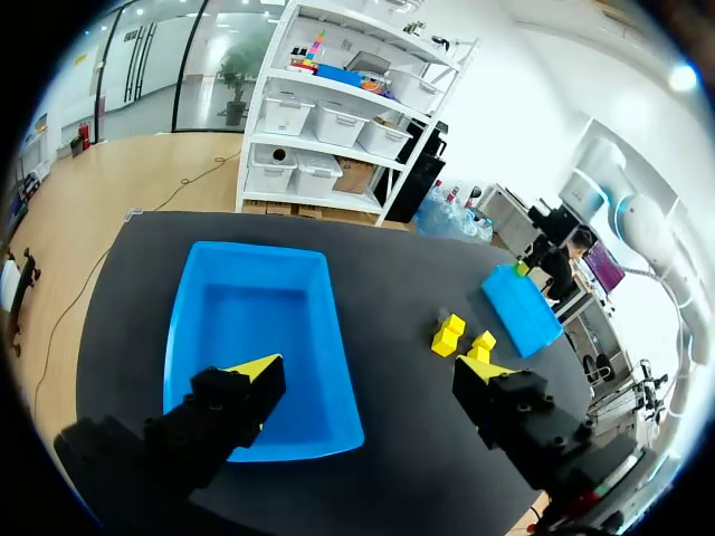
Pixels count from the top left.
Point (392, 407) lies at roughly 26.4 cm from the camera.
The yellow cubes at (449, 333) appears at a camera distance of 35.0 cm.
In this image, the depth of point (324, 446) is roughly 14.8 cm.
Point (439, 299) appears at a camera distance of 44.5 cm.
